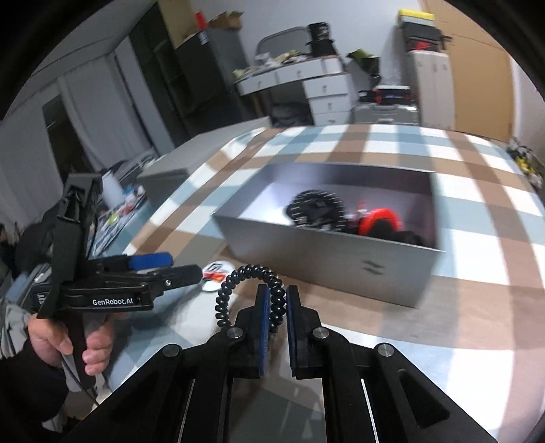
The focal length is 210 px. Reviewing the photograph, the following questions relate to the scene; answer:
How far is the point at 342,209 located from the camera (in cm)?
17.7

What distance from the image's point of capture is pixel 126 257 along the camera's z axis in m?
0.202

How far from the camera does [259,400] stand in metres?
0.113

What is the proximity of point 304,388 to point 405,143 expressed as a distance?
1.398 feet

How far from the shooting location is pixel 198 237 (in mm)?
283

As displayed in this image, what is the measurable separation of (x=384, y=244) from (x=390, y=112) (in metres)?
1.367

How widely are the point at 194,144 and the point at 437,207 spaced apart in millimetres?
735

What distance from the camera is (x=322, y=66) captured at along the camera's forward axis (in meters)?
1.157

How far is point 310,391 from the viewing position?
0.111m

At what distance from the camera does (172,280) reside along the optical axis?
156 millimetres

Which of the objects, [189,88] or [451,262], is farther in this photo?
[189,88]

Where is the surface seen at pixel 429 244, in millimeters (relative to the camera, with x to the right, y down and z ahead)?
(103, 5, 117)

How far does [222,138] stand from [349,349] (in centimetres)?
61.6

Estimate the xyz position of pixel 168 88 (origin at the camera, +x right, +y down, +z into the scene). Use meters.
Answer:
(-1.322, -1.788, 1.803)

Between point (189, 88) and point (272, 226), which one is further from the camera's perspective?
point (189, 88)

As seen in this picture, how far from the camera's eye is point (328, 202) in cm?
18.5

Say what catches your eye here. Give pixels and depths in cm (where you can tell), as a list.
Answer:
- open grey cardboard box [344, 262]: 13.5 cm
- black beaded bracelet [252, 293]

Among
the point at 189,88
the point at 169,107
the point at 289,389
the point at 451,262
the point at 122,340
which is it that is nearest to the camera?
the point at 289,389
